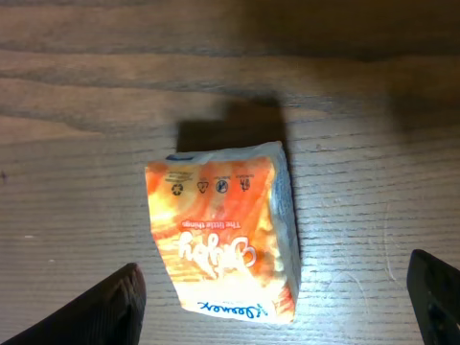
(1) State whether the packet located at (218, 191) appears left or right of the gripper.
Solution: Left.
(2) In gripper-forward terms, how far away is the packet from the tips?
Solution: 26 mm.
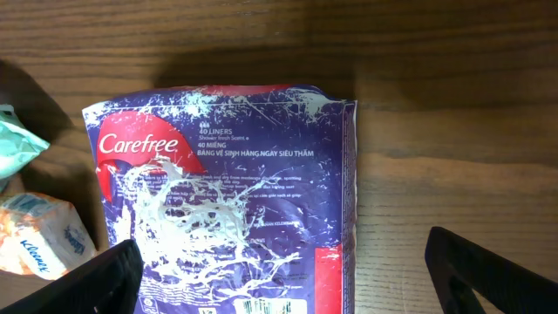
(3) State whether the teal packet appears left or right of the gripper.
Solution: Left.
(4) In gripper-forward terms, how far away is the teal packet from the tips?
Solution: 96 mm.
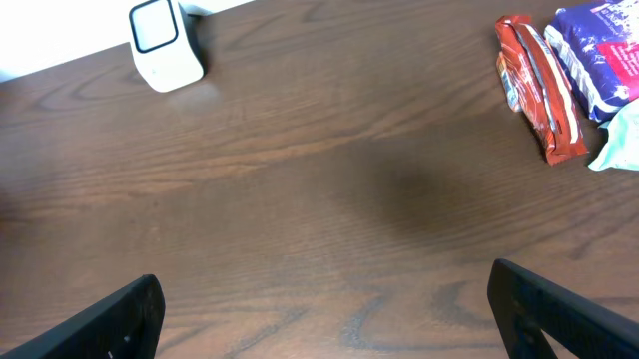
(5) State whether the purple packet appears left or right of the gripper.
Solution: Right.
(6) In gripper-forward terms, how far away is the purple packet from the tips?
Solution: 293 mm.
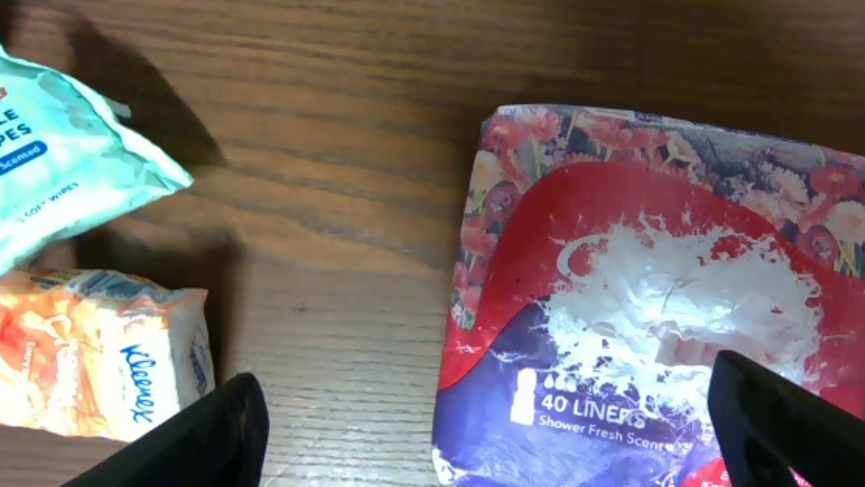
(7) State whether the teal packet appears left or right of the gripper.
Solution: Left.
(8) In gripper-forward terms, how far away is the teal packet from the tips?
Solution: 89 mm.
